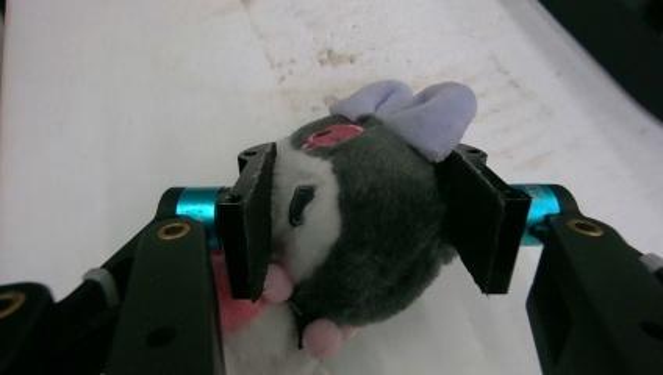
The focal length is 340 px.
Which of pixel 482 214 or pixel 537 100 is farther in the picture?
pixel 537 100

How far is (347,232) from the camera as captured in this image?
0.09 m

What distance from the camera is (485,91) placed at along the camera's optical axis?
181 mm

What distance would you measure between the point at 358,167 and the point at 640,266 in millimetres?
60

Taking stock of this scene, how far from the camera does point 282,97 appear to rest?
0.589ft

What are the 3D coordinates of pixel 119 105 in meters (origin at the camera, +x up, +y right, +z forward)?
(0.043, -0.111, 0.178)

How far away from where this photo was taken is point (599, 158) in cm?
16.2

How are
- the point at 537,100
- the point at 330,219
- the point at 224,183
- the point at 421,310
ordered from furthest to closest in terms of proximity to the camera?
the point at 537,100 → the point at 224,183 → the point at 421,310 → the point at 330,219

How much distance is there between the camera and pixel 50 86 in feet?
0.60

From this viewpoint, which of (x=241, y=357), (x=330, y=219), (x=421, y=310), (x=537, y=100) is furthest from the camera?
(x=537, y=100)

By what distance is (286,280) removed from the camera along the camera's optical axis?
9.3cm

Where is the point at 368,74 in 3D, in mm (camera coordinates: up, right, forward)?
(62, 20, 186)

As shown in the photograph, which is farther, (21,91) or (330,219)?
(21,91)

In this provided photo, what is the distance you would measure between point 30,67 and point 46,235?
10.8 cm

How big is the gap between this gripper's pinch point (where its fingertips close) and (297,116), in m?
0.08

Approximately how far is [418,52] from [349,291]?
15.5 centimetres

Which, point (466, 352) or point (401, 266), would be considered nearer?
point (401, 266)

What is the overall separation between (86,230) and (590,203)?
0.22 meters

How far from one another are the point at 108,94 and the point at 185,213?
0.469ft

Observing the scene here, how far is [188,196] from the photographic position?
0.08 metres

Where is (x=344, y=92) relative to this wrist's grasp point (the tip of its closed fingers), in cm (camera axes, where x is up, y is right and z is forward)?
(5.7, -0.1, 6.8)

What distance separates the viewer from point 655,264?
0.06 metres

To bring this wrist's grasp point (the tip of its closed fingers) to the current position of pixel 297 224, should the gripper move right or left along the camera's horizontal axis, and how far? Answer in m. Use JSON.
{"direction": "left", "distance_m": 0.018}

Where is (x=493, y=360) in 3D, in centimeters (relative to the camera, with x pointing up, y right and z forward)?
(-6.4, 6.0, 12.4)

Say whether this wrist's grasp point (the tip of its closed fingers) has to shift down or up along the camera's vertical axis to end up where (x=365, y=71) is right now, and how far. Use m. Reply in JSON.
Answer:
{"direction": "up", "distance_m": 0.071}

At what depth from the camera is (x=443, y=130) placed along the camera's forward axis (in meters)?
0.10

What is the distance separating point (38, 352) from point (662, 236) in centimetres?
20.9
